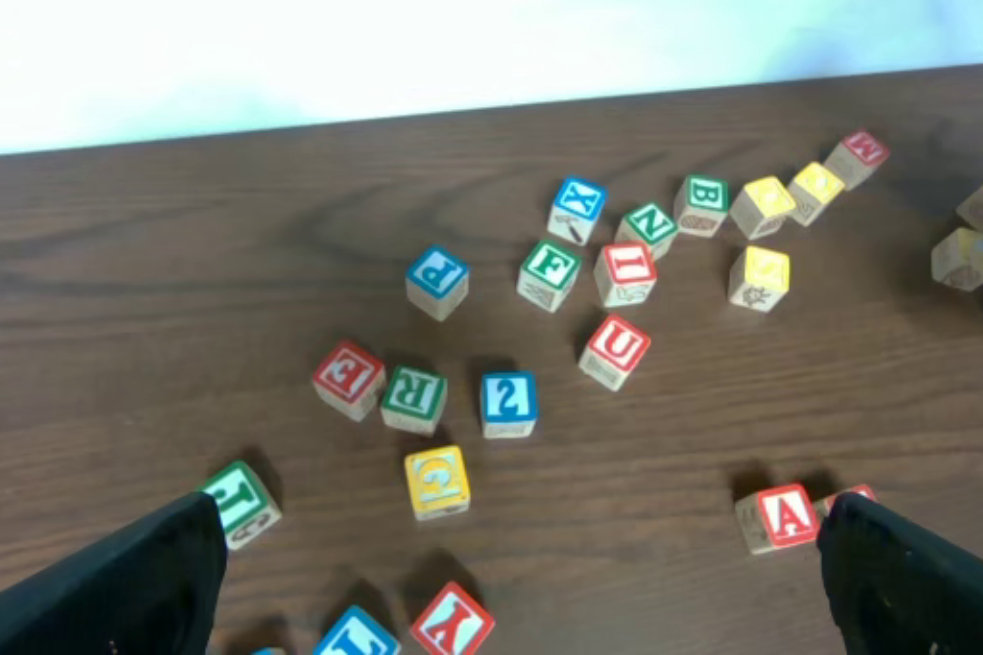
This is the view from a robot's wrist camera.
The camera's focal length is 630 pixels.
Let's figure out how wide the red-edged block located at (348,379) is.
(A) 1.4 inches
(B) 0.8 inches
A
Planning a pinch grasp on the yellow block located at (438,481): how wide is it?
(A) 0.3 inches
(B) 0.7 inches
(C) 0.5 inches
(D) 1.2 inches
D
how far away is the red-edged block located at (348,379) from the yellow block located at (438,481)
(A) 0.6 inches
(B) 0.3 inches
(C) 1.4 inches
(D) 3.0 inches
D
